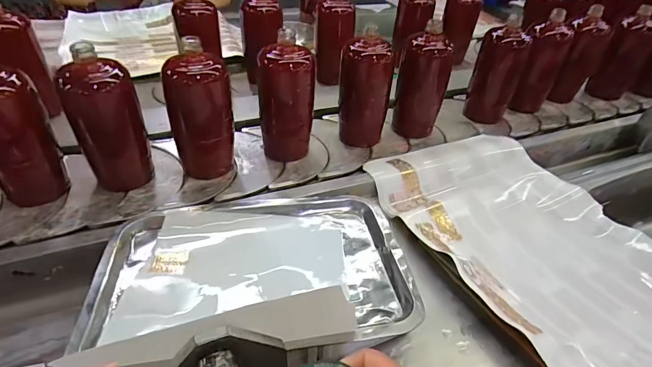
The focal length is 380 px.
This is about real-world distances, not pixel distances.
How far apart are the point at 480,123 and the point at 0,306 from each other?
799 millimetres

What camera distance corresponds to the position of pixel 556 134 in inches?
30.55

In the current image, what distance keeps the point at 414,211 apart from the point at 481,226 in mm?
94

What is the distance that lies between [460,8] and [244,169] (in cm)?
71.2

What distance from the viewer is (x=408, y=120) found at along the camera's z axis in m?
0.691

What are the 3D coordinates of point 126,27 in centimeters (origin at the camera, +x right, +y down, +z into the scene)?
(-48.3, -37.8, 93.0)

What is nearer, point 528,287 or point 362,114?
point 528,287

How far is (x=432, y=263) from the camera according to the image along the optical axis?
0.491 metres

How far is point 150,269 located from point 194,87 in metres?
0.230

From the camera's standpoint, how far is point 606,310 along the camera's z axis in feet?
1.425

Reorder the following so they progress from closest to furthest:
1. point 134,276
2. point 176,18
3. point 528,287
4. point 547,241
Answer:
point 134,276
point 528,287
point 547,241
point 176,18

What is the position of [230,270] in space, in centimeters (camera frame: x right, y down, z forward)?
(-10.0, 9.1, 40.2)

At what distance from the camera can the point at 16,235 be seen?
44.9 centimetres

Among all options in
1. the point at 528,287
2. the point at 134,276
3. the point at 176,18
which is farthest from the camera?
the point at 176,18

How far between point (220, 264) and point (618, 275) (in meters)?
0.483

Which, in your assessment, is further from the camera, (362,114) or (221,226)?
(362,114)

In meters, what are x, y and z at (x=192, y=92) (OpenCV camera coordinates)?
(-0.170, -0.115, 0.489)

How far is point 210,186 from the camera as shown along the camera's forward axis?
551 millimetres

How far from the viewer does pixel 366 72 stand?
1.923 feet

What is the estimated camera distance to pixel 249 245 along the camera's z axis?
43.1 centimetres

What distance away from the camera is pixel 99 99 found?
0.458m

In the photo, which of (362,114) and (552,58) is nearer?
(362,114)

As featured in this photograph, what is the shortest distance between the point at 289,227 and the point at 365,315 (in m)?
0.146
